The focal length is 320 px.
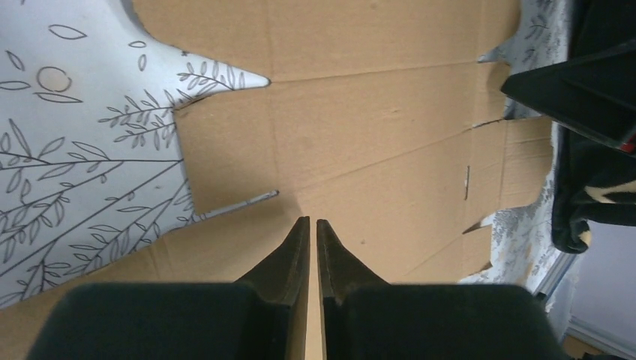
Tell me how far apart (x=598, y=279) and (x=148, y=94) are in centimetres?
84.0

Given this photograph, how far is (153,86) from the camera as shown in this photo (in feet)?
0.356

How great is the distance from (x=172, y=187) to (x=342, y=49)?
9.8cm

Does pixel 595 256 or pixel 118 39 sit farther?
pixel 595 256

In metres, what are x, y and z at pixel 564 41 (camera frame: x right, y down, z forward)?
(0.256, -0.148, 0.334)

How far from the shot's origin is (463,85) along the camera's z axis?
0.749 ft

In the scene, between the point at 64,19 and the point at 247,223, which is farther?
the point at 247,223

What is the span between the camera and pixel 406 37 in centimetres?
18.0

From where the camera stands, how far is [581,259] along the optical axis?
63.5cm

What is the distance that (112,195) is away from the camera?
0.108m

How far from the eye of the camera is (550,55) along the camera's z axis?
0.319 metres

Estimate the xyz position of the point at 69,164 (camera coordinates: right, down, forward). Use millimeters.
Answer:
(-78, -6, 99)

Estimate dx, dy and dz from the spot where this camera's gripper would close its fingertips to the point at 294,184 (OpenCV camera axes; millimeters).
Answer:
(-10, -18, 5)

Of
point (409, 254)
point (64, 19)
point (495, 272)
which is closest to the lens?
point (64, 19)

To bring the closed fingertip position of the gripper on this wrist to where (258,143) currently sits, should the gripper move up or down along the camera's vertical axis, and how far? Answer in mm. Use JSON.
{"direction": "up", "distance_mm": 36}

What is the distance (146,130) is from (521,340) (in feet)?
0.384

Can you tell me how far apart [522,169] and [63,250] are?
1.144 ft

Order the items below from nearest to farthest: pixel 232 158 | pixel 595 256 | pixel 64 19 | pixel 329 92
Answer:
pixel 64 19
pixel 232 158
pixel 329 92
pixel 595 256

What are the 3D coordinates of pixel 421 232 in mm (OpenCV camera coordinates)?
(75, 36, 237)

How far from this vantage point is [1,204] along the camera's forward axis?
0.300ft

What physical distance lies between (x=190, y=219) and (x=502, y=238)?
0.338 meters

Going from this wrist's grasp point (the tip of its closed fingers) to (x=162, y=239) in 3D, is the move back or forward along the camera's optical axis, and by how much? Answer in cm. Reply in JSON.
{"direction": "back", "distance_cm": 2.8}

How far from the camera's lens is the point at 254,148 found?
137mm

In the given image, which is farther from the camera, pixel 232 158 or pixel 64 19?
pixel 232 158

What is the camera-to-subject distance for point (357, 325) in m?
0.032

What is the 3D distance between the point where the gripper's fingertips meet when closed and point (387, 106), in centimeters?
8.2

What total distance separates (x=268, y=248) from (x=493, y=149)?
22.8 cm
